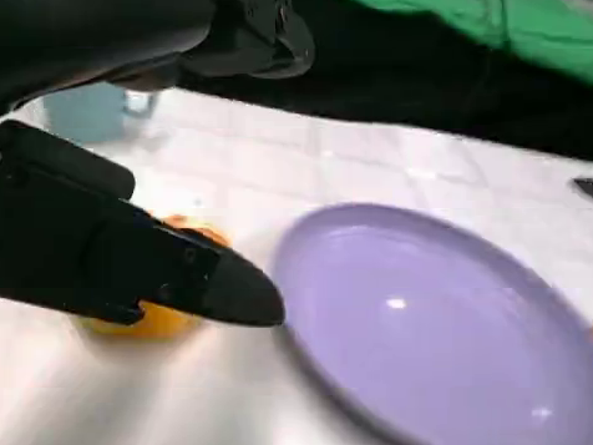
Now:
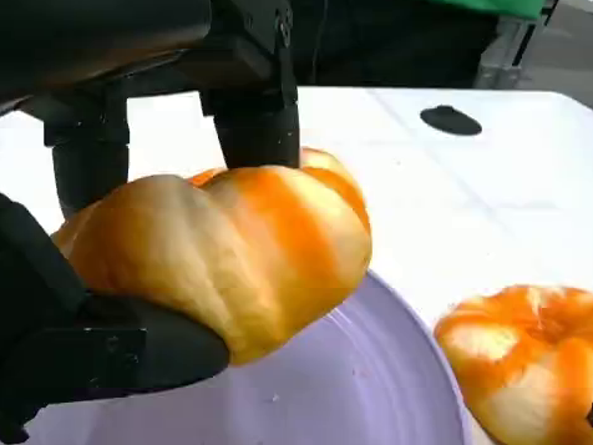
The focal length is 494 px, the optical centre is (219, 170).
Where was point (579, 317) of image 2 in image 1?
out of view
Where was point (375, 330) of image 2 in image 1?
[543, 323]
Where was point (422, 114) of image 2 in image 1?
[571, 181]
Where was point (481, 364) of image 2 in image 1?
out of view
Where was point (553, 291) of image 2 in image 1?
out of view
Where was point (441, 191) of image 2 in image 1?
[590, 247]
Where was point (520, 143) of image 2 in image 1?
out of view
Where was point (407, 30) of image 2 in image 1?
[561, 106]
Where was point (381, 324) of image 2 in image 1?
[549, 320]
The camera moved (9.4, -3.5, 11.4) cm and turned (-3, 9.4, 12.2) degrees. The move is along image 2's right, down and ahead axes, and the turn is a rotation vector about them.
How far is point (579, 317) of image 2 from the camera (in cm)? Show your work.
In image 1: out of view, so can't triangulate
Depth by eye: about 22.1 cm
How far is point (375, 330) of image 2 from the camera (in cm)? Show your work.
In image 1: (543, 323)
Lens distortion: small
With the camera's turn undone = (543, 323) rotated by (3, -9.4, -12.2) degrees = (454, 227)
Parallax in y = 227 - 330 = -103 px
Pixels from centre = 227 - 170 = 57 px
Depth = (focal length * move down - pixels from centre * move ahead) / parallax = (494 * (-3.5) - 57 * 11.4) / (-103) = (-1729 - 649.8) / (-103) = -2378.8 / (-103) = 23.1 cm
